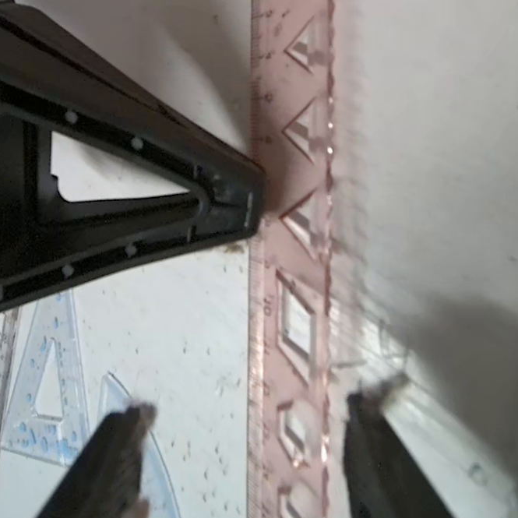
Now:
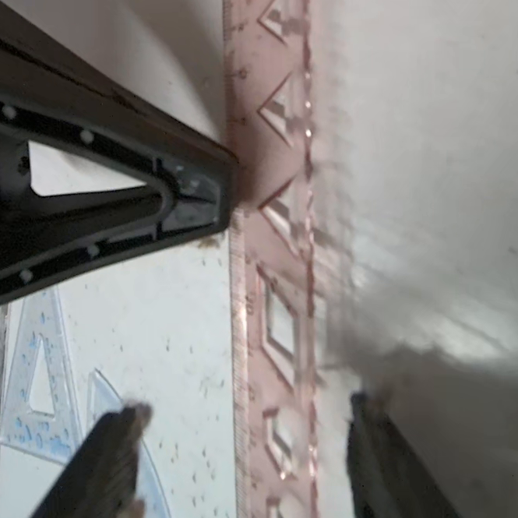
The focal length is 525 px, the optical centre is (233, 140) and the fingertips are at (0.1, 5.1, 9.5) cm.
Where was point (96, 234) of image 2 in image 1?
[135, 234]
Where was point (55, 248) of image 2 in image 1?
[96, 246]
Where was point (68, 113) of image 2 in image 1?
[122, 121]
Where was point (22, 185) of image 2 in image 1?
[52, 191]
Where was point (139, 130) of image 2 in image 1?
[182, 140]
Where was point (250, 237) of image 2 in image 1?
[271, 245]
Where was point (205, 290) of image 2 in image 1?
[224, 295]
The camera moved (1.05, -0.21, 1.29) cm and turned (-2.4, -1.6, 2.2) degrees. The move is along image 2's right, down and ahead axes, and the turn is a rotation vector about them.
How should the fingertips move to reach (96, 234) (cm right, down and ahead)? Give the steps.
Match in image 1: (135, 234)
Lens distortion: small
Without the rotation = (135, 234) rotated by (2.4, 1.6, -2.2) degrees = (154, 214)
Disparity in x = 154 - 96 = 58 px
Pixels from centre = 154 - 233 = -79 px
Depth = (focal length × move right - pixels from centre × move ahead) / disparity = (525 × 1.05 - (-79) × 1.29) / 58 = (551.25 - (-101.91)) / 58 = 653.16 / 58 = 11.3 cm
Right of the camera = (x - centre x) × depth / focal length = (96 - 233) × 11.3 / 525 = -2.9 cm
Down from the camera = (y - centre y) × depth / focal length = (234 - 140) × 11.3 / 525 = 2.0 cm
Offset = (right, down, depth) - fingertips = (-2.9, 2.0, 11.3) - (0.1, 5.1, 9.5) = (-3.0, -3.1, 1.8) cm
Would closing now pinch that exact spot? no
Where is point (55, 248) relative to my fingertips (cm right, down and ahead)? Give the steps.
Match in image 1: (96, 246)
Lens distortion: small
Without the rotation = (96, 246) rotated by (2.4, 1.6, -2.2) degrees = (116, 227)
Disparity in x = 116 - 55 = 61 px
Pixels from centre = 116 - 233 = -117 px
Depth = (focal length × move right - pixels from centre × move ahead) / disparity = (525 × 1.05 - (-117) × 1.29) / 61 = (551.25 - (-150.93)) / 61 = 702.18 / 61 = 11.5 cm
Right of the camera ≈ -3.9 cm
Down from the camera ≈ 2.2 cm
Offset = (right, down, depth) - fingertips = (-3.9, 2.2, 11.5) - (0.1, 5.1, 9.5) = (-4.0, -2.9, 2.0) cm
Would closing now pinch that exact spot? no
